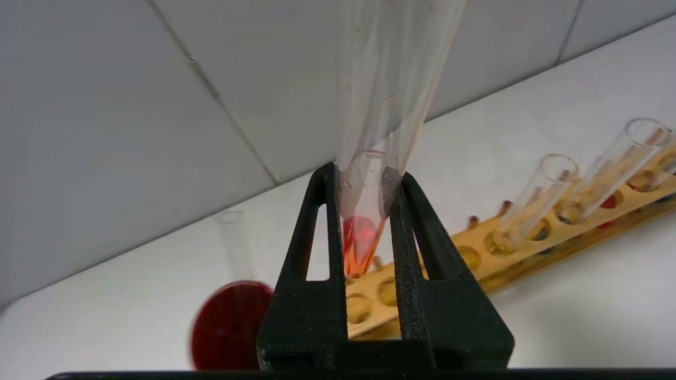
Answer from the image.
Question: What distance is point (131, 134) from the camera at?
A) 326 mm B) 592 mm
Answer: A)

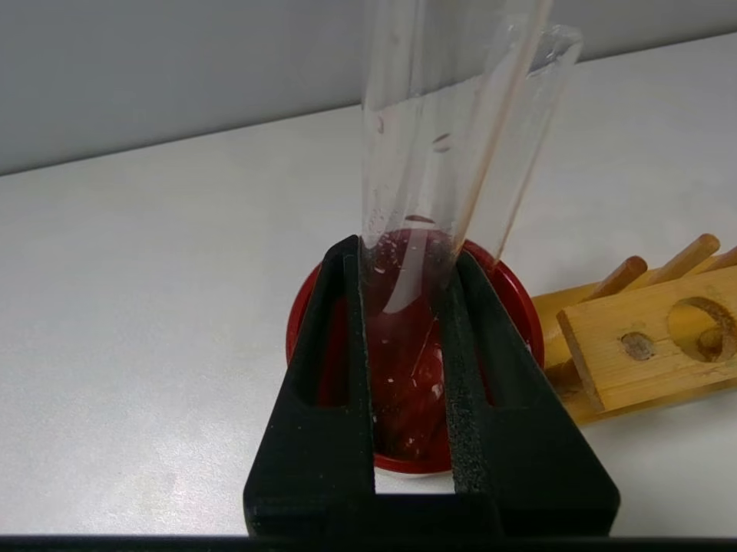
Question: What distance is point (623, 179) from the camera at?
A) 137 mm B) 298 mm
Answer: B)

